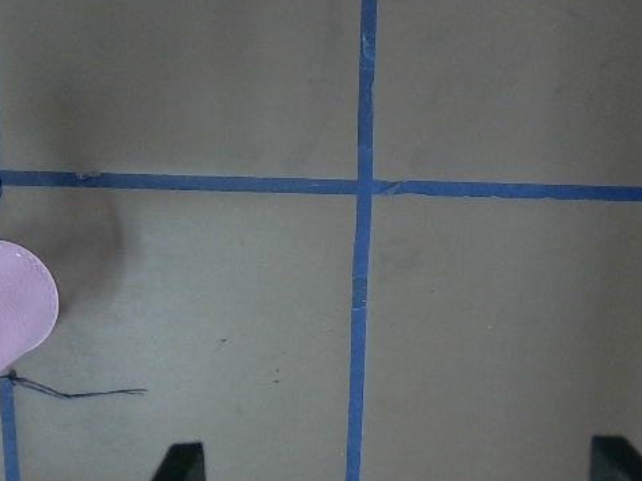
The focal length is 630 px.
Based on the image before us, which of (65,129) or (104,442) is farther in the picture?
(104,442)

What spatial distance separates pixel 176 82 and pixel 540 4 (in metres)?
0.238

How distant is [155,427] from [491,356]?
0.800 ft

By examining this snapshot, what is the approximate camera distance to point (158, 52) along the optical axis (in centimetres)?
40.7

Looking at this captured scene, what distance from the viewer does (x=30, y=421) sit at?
463 mm

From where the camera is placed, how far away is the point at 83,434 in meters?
0.464

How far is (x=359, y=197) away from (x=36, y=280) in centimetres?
21.8

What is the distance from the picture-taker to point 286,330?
17.42 inches

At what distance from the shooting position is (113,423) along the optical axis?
1.512 ft

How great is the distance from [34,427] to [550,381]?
369mm

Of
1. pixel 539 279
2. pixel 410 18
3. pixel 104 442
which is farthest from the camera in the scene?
pixel 104 442

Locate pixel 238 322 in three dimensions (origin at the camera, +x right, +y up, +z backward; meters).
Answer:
(-0.057, -0.057, -0.443)

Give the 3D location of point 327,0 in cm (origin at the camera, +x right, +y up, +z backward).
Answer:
(0.4, 15.2, -39.7)

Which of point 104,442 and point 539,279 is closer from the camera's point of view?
point 539,279

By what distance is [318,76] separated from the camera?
40.7 cm

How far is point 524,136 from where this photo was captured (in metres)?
0.410

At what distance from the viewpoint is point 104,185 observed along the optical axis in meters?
0.426

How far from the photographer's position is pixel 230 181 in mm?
422

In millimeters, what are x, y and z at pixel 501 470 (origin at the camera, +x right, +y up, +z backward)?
(131, -168, -459)

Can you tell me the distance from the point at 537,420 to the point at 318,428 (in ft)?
0.515

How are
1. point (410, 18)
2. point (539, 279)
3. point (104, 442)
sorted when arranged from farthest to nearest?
point (104, 442) > point (539, 279) > point (410, 18)

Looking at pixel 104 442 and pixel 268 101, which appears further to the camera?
pixel 104 442

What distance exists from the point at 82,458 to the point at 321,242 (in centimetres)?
23.6
